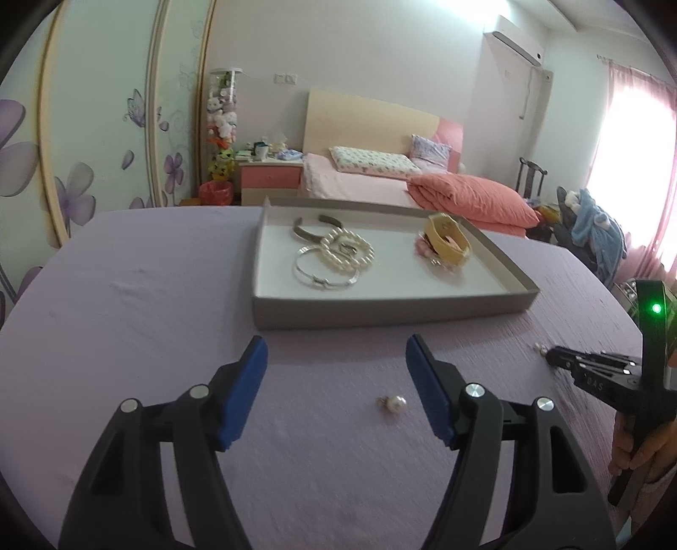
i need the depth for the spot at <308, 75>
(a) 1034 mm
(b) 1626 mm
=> (b) 1626 mm
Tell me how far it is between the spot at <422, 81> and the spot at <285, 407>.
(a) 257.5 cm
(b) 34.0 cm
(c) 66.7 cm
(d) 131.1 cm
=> (a) 257.5 cm
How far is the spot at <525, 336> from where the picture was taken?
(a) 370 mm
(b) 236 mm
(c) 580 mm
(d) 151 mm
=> (b) 236 mm
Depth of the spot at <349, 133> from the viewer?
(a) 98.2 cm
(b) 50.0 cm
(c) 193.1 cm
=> (c) 193.1 cm
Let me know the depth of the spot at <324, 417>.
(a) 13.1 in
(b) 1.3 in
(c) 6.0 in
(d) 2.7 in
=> (c) 6.0 in
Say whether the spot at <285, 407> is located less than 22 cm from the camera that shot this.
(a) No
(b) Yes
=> (b) Yes
